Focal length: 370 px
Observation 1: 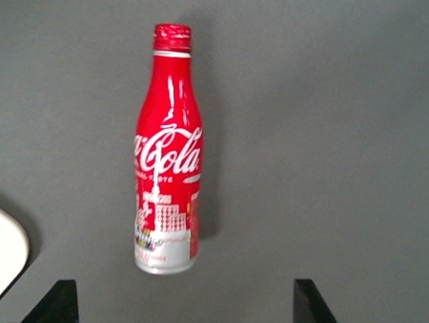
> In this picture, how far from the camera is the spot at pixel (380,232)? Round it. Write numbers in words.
Thirty-four centimetres
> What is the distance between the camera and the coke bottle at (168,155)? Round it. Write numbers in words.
Twenty-six centimetres
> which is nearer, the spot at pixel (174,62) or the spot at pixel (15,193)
The spot at pixel (174,62)
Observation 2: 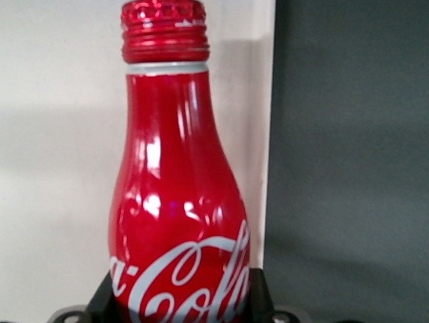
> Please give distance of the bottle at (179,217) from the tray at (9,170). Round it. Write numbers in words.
Thirteen centimetres
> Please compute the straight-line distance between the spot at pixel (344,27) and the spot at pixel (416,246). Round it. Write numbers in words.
Eleven centimetres
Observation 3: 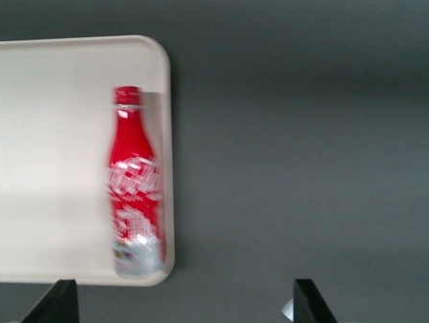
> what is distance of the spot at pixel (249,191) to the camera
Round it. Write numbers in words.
Forty centimetres
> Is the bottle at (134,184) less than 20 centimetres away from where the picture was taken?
Nope
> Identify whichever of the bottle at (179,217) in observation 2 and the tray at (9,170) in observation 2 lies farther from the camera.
The tray
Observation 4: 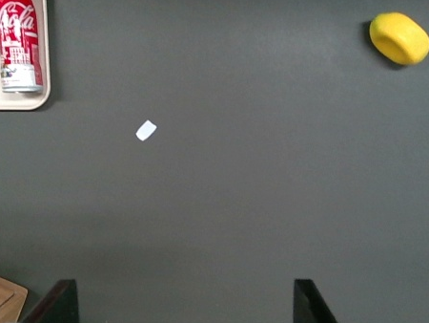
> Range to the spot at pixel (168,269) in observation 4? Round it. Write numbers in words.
Fifty-seven centimetres
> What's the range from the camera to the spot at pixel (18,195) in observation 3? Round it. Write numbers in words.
Forty-one centimetres
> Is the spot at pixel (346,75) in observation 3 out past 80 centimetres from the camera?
Nope
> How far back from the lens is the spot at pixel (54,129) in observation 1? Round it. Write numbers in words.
Thirty centimetres
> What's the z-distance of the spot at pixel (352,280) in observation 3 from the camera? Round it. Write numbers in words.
Forty centimetres
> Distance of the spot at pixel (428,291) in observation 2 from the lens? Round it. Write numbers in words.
Eighteen centimetres
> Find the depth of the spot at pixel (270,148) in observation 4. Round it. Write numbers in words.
Fifty-five centimetres
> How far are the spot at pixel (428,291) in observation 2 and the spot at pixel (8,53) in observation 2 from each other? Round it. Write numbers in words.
Twenty-four centimetres
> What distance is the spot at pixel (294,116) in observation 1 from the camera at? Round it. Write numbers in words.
Thirty-one centimetres
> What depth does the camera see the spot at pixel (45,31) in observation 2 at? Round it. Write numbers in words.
Eighteen centimetres
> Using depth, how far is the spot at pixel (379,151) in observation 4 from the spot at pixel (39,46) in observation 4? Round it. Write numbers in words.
Fifty-two centimetres
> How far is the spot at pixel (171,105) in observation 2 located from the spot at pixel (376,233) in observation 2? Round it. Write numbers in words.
Thirteen centimetres
